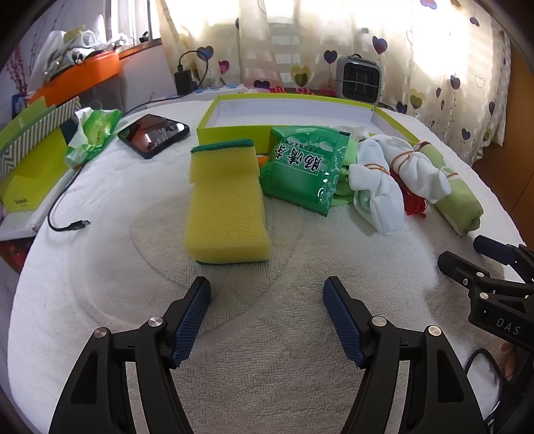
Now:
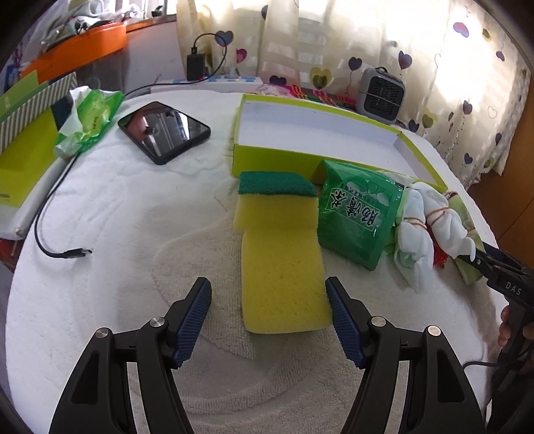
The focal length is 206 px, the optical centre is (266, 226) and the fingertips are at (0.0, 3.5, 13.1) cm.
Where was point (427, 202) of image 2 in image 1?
[388, 149]
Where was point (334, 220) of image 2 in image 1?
[278, 170]
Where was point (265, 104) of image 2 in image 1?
[239, 101]
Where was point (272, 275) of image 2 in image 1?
[213, 206]
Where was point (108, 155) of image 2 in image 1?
[109, 158]
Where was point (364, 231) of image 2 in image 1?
[309, 176]
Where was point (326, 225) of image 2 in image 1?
[271, 175]
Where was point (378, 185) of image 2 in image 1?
[320, 136]
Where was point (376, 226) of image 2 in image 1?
[321, 170]
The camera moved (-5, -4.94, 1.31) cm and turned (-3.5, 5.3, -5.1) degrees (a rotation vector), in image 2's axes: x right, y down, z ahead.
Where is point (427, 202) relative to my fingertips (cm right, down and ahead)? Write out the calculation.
In image 1: (388, 149)
Lens distortion: too large to triangulate
Depth ~ 15.6 cm
Right of the camera ~ 15.9 cm
Down from the camera ~ -2.4 cm
From the fingertips = (right, down, depth) - fingertips = (15.9, -2.4, 15.6) - (0.0, 3.5, 13.1) = (15.9, -5.9, 2.5) cm
Between the fingers? no
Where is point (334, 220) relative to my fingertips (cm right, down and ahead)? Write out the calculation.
In image 1: (278, 170)
Lens distortion: small
Without the rotation = (278, 170) rotated by (3.5, -5.3, 5.1) degrees = (265, 157)
Shift in x = 265 - 334 = -69 px
Pixels from centre = 265 - 266 = -1 px
Depth = (focal length * move right - pixels from centre * move ahead) / shift = (206 * (-5) - (-1) * 1.31) / (-69) = (-1030 - (-1.31)) / (-69) = -1028.69 / (-69) = 14.9 cm
Right of the camera ~ 5.1 cm
Down from the camera ~ -0.5 cm
From the fingertips = (right, down, depth) - fingertips = (5.1, -0.5, 14.9) - (0.0, 3.5, 13.1) = (5.1, -4.0, 1.8) cm
Between the fingers? no
